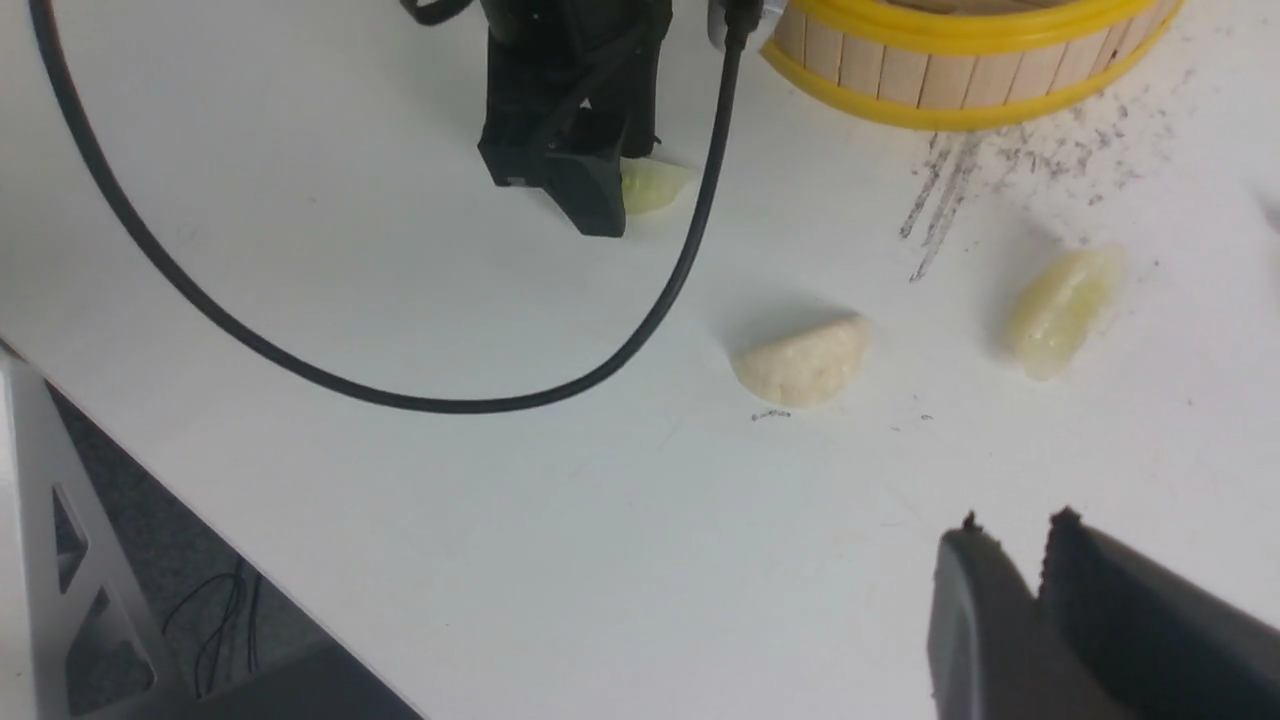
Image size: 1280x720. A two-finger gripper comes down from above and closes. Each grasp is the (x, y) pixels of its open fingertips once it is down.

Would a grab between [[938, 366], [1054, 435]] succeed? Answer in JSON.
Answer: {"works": false, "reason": "misses"}

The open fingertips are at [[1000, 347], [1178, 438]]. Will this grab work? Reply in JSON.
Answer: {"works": false, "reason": "slips"}

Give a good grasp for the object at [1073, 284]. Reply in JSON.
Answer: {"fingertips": [[995, 284], [1105, 352]]}

